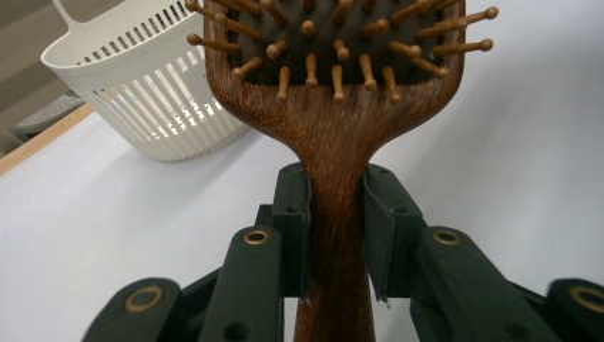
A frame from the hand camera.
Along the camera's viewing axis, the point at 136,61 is 19.4 centimetres out.
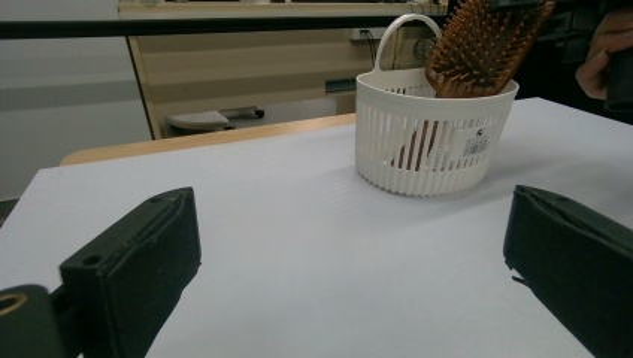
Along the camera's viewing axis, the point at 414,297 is 21.5 centimetres out.
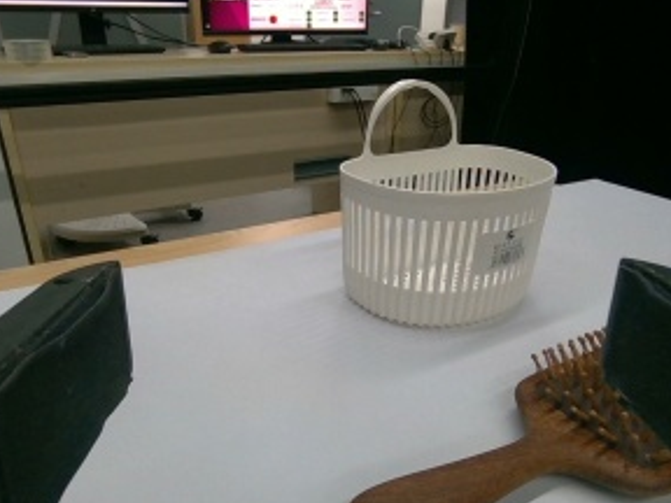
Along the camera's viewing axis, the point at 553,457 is 22.9 centimetres out.
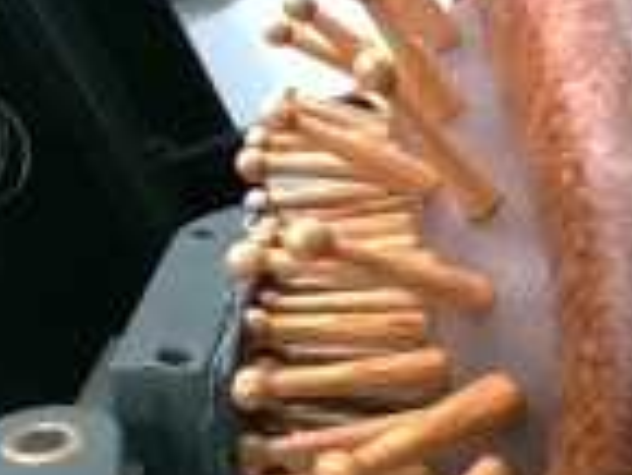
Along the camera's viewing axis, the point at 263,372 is 8.7 centimetres out.
